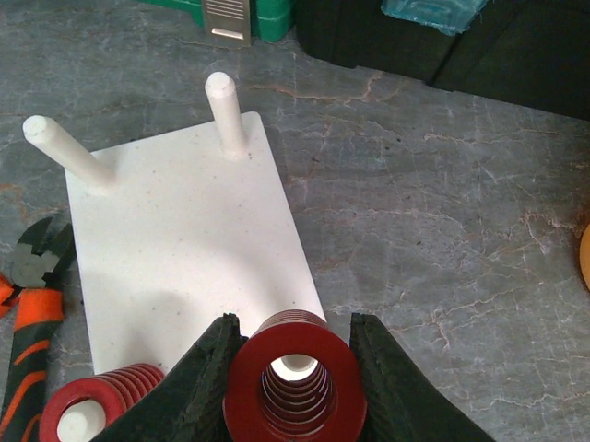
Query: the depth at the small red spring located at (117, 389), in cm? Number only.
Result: 13.3
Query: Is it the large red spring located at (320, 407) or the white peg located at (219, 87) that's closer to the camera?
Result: large red spring
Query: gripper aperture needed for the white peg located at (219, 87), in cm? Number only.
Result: 1.3
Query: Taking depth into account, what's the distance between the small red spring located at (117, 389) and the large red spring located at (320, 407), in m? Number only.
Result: 0.090
